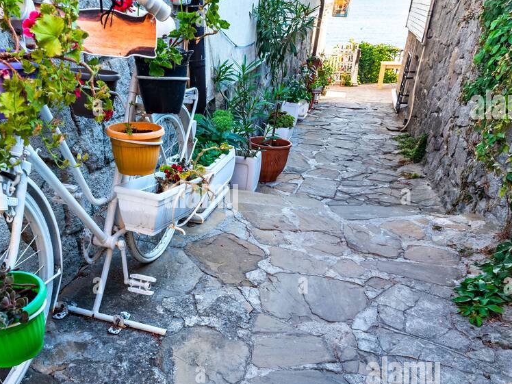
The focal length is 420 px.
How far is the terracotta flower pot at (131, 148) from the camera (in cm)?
199.8
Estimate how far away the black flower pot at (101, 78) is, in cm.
190.3
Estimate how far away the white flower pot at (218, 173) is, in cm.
307.0
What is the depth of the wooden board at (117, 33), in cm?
184.1
